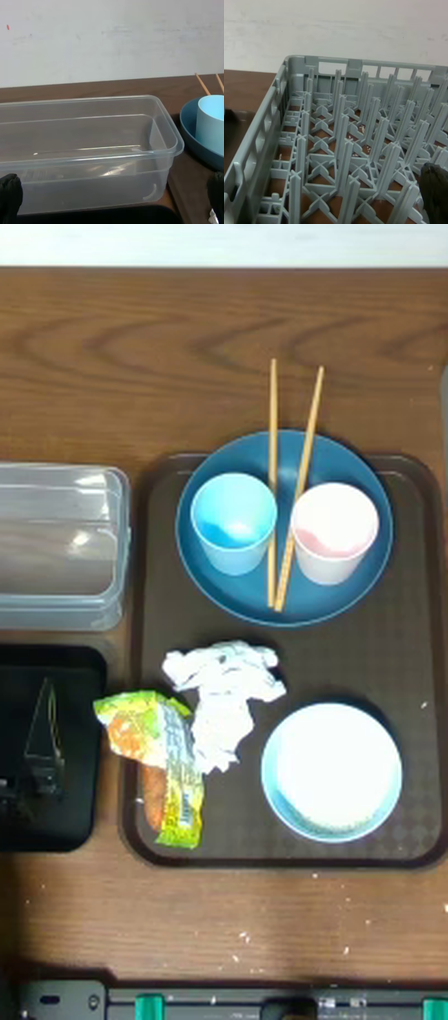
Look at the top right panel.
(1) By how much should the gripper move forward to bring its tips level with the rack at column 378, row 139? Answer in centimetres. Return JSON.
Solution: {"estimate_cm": 18.4}
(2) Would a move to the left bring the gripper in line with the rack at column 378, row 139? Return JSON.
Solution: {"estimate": false}
